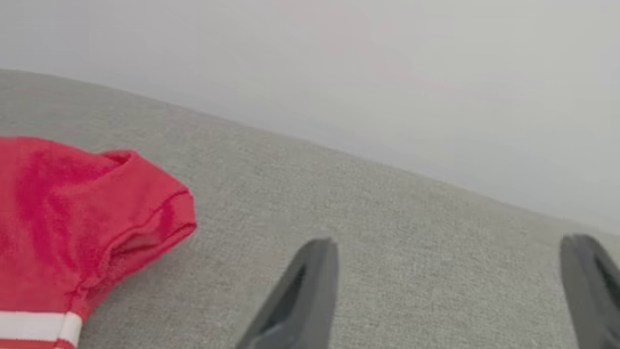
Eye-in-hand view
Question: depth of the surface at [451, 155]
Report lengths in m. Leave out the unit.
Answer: 0.601

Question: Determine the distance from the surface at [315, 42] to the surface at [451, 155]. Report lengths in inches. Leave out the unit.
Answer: 7.3

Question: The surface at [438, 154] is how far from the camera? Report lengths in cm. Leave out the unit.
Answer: 60.4

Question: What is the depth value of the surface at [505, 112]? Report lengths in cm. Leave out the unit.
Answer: 56.5

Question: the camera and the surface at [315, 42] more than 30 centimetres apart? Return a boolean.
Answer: true

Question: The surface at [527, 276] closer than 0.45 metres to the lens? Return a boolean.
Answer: true

